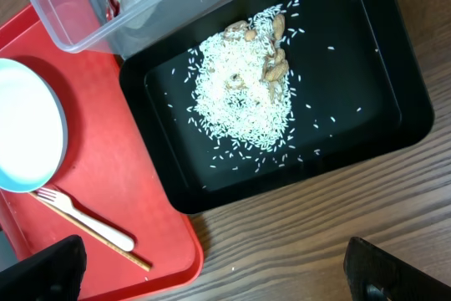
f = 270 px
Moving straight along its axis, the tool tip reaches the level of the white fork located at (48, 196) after 10 inches.
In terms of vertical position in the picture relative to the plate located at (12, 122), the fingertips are further down.
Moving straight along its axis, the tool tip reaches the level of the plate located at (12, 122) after 12 inches.
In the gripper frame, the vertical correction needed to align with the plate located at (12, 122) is 2 inches down.
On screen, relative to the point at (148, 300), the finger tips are higher.
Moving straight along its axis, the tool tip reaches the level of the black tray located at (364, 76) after 8 inches.
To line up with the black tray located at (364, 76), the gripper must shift right.
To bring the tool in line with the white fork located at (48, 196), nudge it left.
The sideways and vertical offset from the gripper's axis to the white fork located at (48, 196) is 10 inches left and 6 inches down.
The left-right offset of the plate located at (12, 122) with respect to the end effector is 12 inches left.
